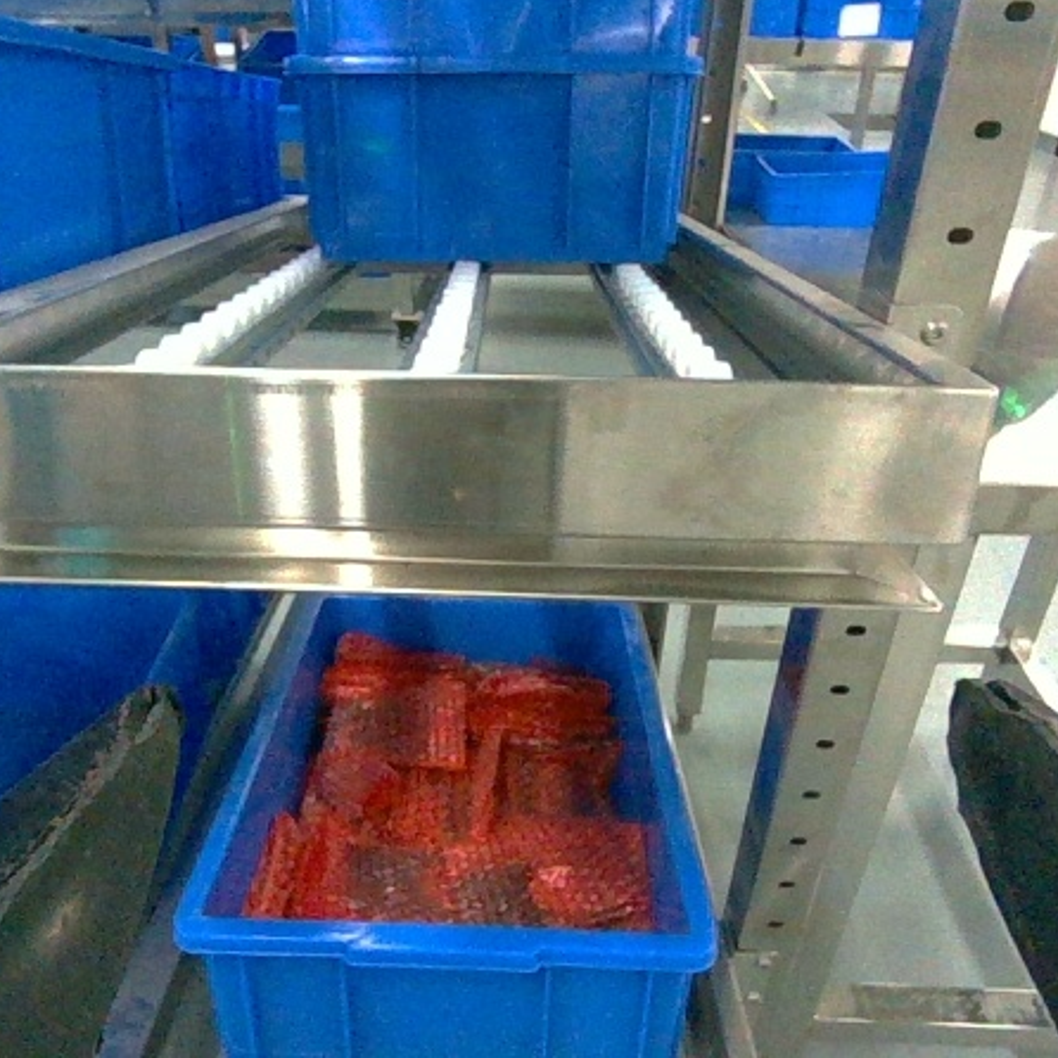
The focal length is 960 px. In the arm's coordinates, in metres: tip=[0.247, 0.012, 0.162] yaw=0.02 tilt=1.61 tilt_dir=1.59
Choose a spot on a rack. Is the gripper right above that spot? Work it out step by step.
Rack: pixel (819, 487)
Where the gripper would land: below the picture
Error right in the picture ~ 0.125 m
Error up in the picture ~ 0.267 m
Picture right, in the arm's axes = (cos(yaw), sin(yaw)) = (cos(0.02), sin(0.02)) = (1.000, 0.020)
Picture up, in the arm's axes = (-sin(yaw), cos(yaw)) = (-0.020, 1.000)
Move = error right * picture right + error up * picture up = 0.125 * (1.000, 0.020) + 0.267 * (-0.020, 1.000) = (0.120, 0.270) m
New position = tip + move = (0.247, 0.012) + (0.120, 0.270) = (0.367, 0.282) m
Distance to move = sqrt(0.120**2 + 0.270**2) = 0.295 m
Lined up (within 0.02 m)? 0.295 >= 0.02, so no
